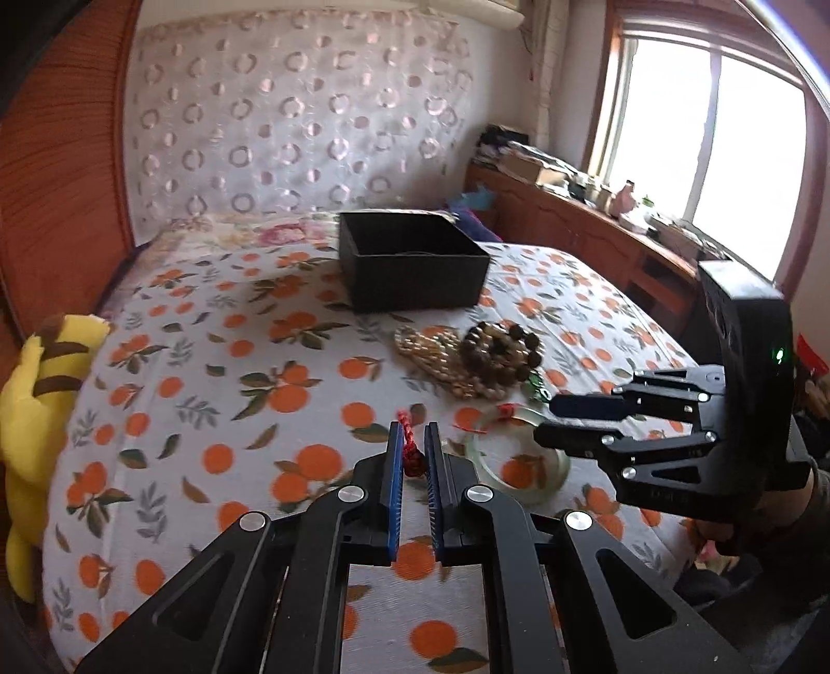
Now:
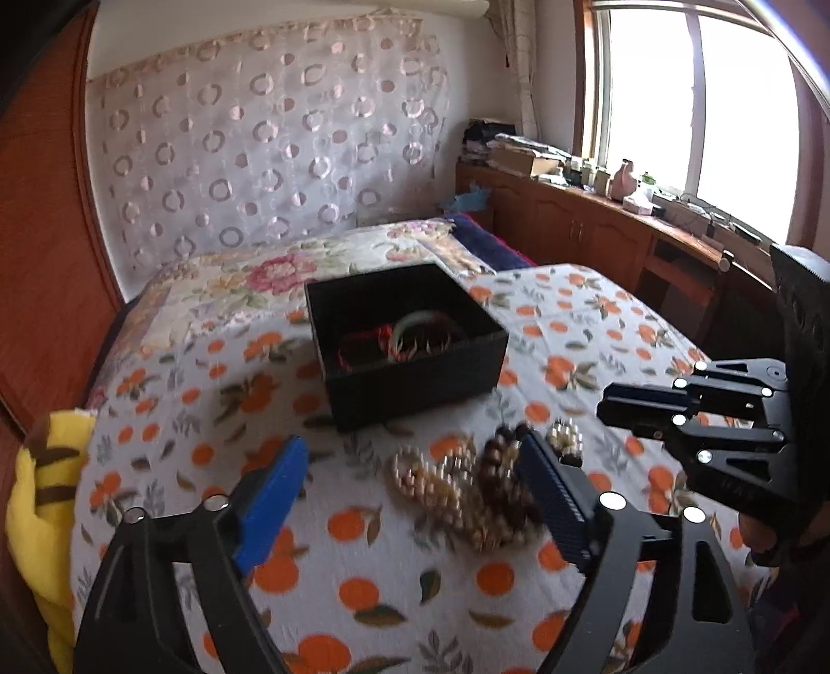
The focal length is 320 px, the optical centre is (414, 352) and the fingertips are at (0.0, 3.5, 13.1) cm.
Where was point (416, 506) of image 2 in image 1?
[410, 363]
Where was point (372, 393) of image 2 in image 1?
[387, 280]
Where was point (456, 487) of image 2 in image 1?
[443, 351]
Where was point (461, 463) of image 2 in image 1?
[448, 339]
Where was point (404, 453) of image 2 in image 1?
[404, 329]
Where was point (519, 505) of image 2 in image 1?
[491, 369]
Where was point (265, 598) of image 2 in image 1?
[275, 415]
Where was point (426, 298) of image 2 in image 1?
[429, 242]
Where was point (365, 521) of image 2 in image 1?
[369, 367]
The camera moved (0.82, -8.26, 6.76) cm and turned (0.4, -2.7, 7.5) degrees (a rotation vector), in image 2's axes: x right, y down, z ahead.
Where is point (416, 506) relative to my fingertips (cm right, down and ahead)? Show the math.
Same point in image 1: (410, 363)
Lens distortion: too large to triangulate
Estimated depth ≈ 17.5 cm
Right of the camera ≈ 0.1 cm
Down from the camera ≈ 9.2 cm
From the fingertips = (right, down, depth) - fingertips = (0.1, 9.2, 17.5) - (0.0, 3.5, 13.1) = (0.1, 5.7, 4.4) cm
Would the fingertips close on that exact spot? no
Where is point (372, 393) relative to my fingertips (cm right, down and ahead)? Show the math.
Same point in image 1: (387, 280)
Lens distortion: small
Without the rotation = (387, 280) rotated by (-0.4, 2.7, -7.5) degrees = (393, 286)
Shift in y = 286 - 393 = -107 px
Pixels from centre = 286 - 352 = -66 px
Depth = (focal length * move down - pixels from centre * move ahead) / shift = (320 * (-8.26) - (-66) * 6.76) / (-107) = (-2643.2 - (-446.16)) / (-107) = -2197.04 / (-107) = 20.5 cm
Right of the camera = (x - centre x) * depth / focal length = (372 - 414) * 20.5 / 320 = -2.7 cm
Down from the camera = (y - centre y) * depth / focal length = (393 - 352) * 20.5 / 320 = 2.6 cm
From the fingertips = (right, down, depth) - fingertips = (-2.7, 2.6, 20.5) - (0.0, 3.5, 13.1) = (-2.7, -0.9, 7.4) cm
Would the fingertips close on that exact spot? no
